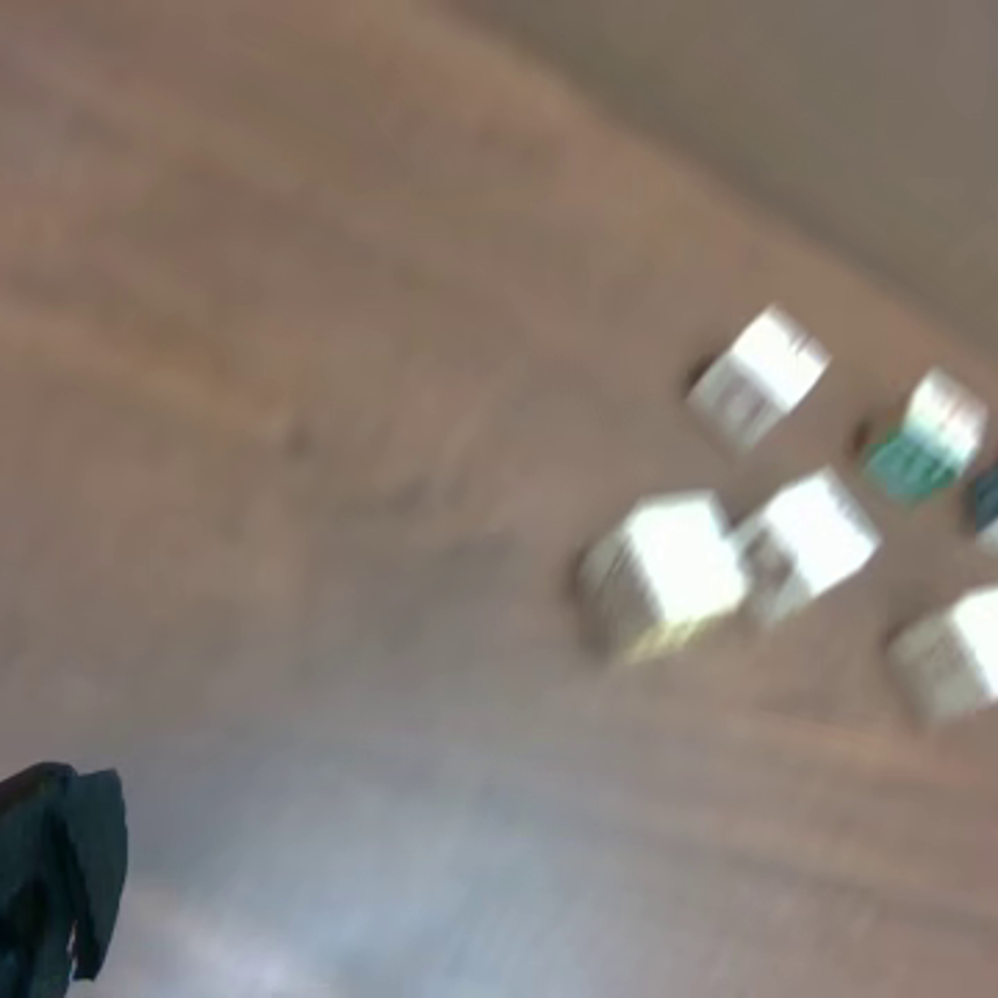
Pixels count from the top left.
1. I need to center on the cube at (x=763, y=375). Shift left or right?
I'm going with right.
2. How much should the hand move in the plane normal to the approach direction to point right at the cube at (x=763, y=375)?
Move the gripper 3.1 in to the right and 1.0 in down.
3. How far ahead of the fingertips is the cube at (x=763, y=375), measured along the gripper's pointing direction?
That'd be 9.0 in.
